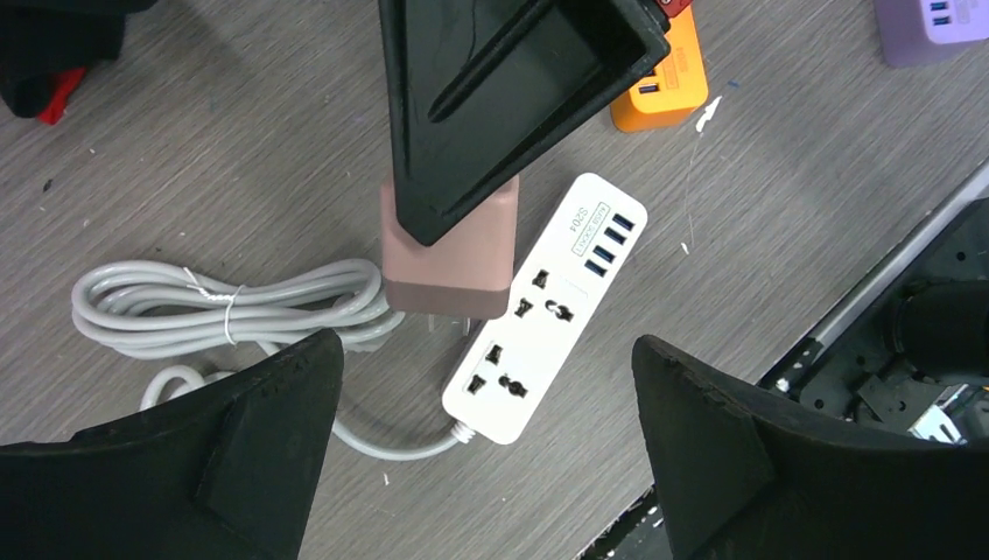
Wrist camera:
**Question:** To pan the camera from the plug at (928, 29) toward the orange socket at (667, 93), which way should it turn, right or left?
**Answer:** left

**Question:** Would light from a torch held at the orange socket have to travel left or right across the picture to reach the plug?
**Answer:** right

